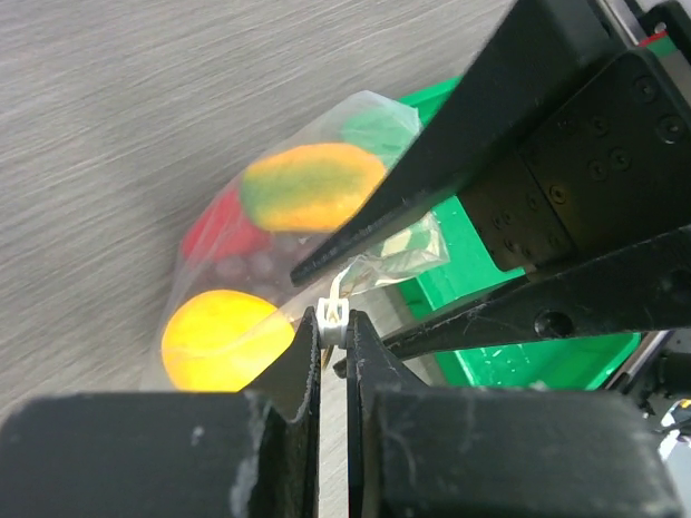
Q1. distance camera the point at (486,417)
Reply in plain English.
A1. In this image, the depth of the point at (486,417) is roughly 33 millimeters.

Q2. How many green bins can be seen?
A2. There is one green bin.

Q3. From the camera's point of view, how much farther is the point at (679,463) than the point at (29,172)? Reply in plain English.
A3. Measured from the camera, the point at (679,463) sits behind the point at (29,172) by 256 millimeters.

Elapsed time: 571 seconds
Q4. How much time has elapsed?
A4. 571 seconds have elapsed.

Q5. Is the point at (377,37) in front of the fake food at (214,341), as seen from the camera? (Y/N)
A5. N

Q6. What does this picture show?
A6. Black robot grippers hold the closure of a clear plastic bag of colourful toy fruit above a grey wood-grain surface, with a green bin nearby.

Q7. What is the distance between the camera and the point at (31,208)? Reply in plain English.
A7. The camera is separated from the point at (31,208) by 340 millimeters.

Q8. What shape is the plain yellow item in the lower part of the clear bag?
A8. Round, like a ball

